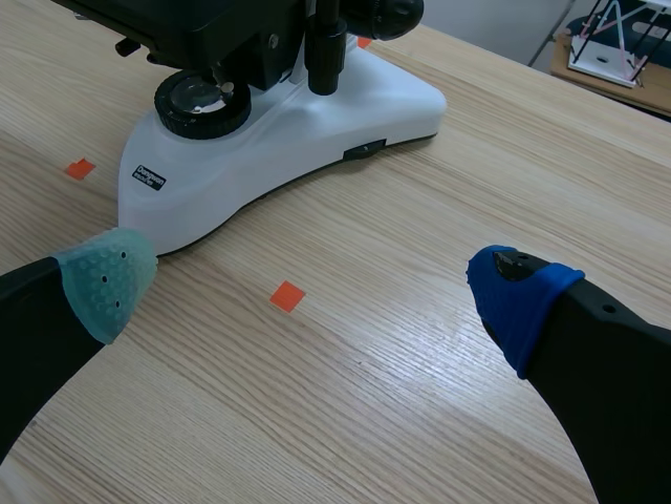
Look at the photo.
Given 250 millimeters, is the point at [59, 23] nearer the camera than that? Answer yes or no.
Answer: no
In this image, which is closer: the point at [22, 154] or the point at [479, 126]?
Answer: the point at [22, 154]
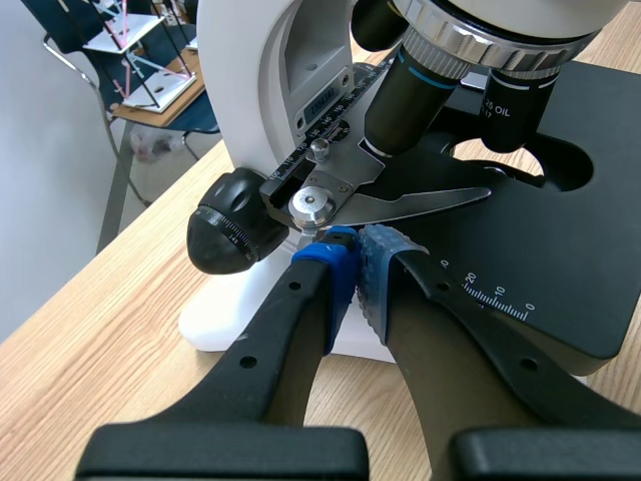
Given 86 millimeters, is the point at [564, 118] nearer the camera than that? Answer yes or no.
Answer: no
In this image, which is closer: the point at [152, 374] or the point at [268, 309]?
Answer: the point at [268, 309]
